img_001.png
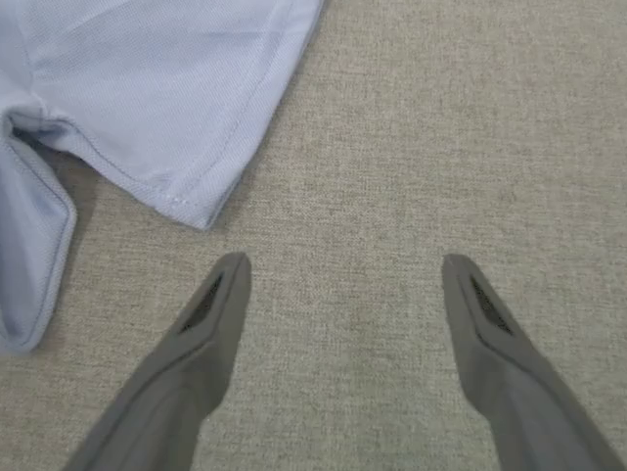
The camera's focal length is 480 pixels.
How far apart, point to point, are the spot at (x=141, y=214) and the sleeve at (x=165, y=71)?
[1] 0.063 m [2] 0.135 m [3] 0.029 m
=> 1
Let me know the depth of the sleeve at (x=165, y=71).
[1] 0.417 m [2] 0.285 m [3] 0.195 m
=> 3
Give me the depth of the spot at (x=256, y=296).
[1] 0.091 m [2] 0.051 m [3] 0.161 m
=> 3
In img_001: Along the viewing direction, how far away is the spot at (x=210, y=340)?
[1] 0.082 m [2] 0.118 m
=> 1
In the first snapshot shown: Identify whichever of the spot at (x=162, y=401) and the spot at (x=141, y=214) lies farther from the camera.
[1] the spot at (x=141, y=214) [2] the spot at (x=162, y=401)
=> 1
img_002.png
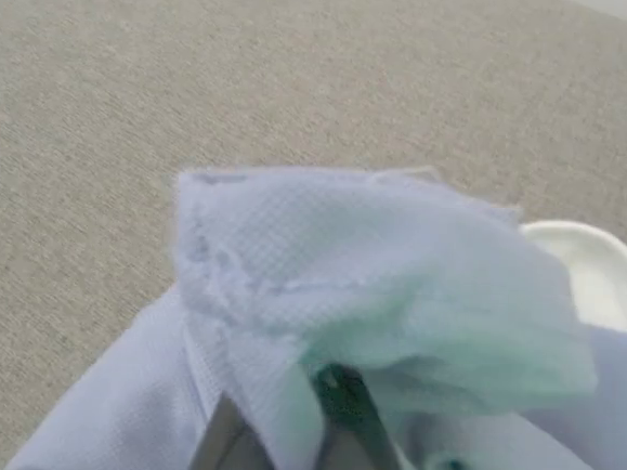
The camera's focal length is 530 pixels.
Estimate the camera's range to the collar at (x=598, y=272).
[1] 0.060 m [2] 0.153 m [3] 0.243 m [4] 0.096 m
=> 2
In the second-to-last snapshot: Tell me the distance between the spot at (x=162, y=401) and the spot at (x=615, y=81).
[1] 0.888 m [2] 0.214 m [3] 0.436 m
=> 2
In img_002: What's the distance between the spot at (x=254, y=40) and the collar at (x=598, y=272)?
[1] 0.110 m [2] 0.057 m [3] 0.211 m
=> 3
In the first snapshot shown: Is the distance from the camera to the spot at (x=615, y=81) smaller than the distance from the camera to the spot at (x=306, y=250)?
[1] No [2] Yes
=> 1
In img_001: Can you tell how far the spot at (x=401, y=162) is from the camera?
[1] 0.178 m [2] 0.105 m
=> 1
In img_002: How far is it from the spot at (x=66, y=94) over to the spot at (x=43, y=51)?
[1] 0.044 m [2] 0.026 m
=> 1
